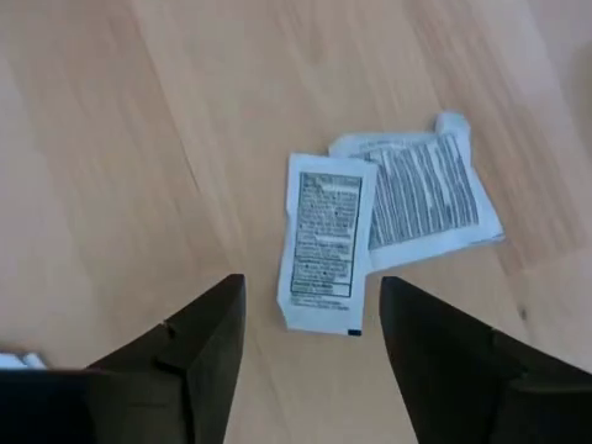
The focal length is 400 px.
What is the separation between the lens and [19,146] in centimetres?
12.8

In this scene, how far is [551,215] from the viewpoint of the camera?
0.151 metres

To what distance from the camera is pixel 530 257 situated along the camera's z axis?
149 millimetres

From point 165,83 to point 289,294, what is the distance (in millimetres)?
84

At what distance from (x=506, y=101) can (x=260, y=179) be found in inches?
3.70

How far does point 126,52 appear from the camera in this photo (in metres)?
0.133

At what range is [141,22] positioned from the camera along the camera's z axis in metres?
0.134

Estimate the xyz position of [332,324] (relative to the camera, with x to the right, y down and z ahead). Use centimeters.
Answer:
(1.2, 3.5, 13.8)

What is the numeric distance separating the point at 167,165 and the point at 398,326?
0.090 metres

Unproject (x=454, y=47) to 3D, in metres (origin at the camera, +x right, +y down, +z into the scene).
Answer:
(0.057, -0.063, 0.149)

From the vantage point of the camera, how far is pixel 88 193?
13.0 cm

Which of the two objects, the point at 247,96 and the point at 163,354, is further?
the point at 247,96

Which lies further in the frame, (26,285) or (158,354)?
(26,285)

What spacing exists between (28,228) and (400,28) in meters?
0.147

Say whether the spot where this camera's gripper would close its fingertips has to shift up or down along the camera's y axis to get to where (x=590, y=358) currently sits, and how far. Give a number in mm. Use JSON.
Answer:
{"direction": "down", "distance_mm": 29}

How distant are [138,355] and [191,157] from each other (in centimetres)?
8.6

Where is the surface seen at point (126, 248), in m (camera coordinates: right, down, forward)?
(-0.057, 0.009, 0.131)

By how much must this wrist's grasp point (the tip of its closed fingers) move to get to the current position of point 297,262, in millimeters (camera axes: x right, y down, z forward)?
(-2, -6, 28)

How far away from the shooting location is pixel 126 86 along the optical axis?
0.436 feet

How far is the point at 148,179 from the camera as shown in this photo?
0.133 metres

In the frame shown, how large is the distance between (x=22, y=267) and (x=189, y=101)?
0.259 feet

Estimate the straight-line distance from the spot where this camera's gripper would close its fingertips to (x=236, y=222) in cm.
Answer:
4.0

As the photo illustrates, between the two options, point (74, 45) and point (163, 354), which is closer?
point (163, 354)

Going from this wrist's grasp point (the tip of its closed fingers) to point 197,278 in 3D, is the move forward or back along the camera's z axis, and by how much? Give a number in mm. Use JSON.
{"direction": "forward", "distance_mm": 24}

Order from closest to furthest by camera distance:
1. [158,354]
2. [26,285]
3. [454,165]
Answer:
[158,354], [26,285], [454,165]

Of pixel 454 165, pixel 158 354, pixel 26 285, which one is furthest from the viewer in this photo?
pixel 454 165

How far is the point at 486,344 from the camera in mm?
70
